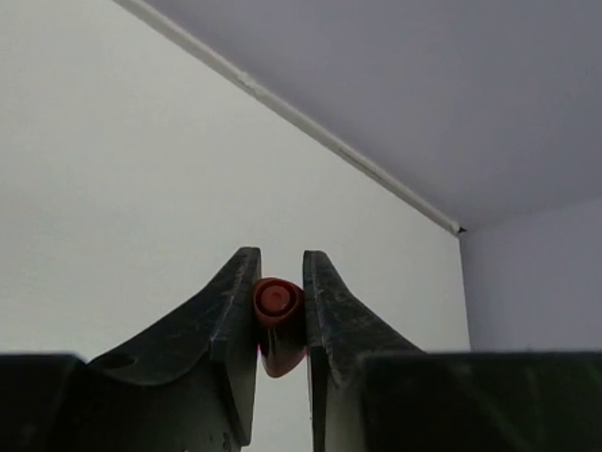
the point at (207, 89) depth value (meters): 0.563
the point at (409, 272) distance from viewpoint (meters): 0.781
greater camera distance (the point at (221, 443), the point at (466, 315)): point at (466, 315)
